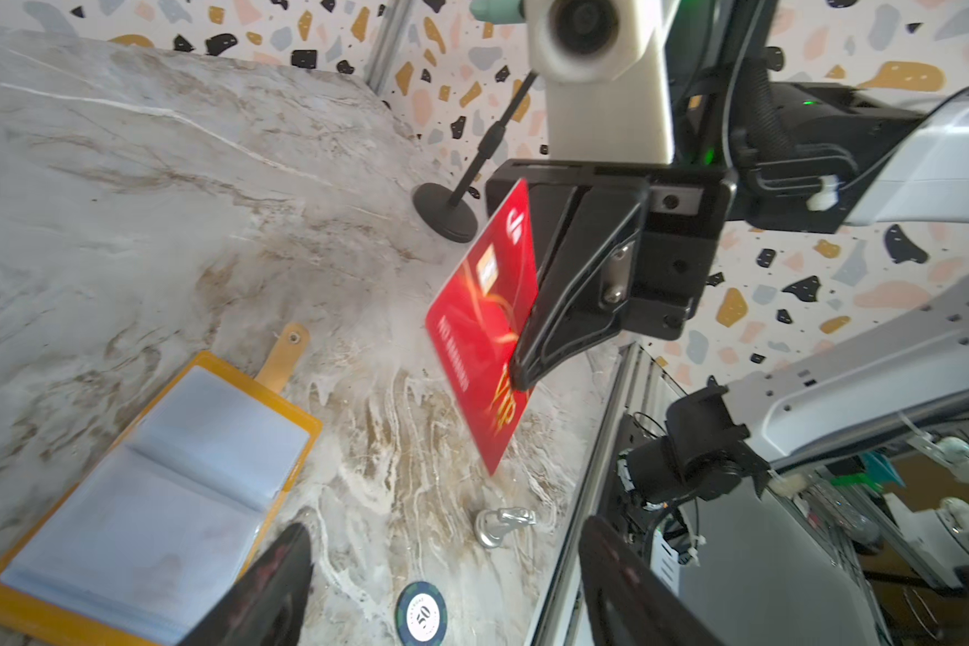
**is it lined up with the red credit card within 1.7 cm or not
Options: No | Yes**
No

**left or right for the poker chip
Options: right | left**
left

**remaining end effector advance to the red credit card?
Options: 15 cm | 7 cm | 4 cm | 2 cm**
4 cm

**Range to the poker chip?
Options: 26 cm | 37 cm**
26 cm

